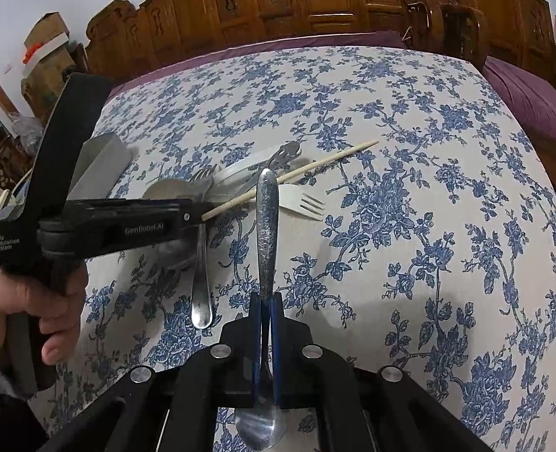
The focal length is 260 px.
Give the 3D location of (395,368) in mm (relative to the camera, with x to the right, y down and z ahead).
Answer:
(39, 46, 68)

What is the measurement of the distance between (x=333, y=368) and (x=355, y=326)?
0.095 m

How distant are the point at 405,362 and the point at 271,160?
0.199 metres

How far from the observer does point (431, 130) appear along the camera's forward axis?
246 mm

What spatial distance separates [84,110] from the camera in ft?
0.314

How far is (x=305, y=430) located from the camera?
0.398ft

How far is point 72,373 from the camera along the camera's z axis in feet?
0.547

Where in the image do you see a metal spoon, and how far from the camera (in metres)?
(267, 224), 0.123 metres

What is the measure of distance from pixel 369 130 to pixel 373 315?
20.4 centimetres

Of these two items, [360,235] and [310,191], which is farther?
[310,191]

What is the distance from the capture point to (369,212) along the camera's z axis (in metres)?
0.203

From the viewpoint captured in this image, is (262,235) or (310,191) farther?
(310,191)

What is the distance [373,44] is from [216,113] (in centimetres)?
75.2

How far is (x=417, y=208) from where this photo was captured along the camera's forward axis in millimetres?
195

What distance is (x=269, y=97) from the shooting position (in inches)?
13.98

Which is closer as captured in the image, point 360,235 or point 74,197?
point 360,235

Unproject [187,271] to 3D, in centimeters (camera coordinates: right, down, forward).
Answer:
(-7.8, 3.9, 20.9)

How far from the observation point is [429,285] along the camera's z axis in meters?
0.157
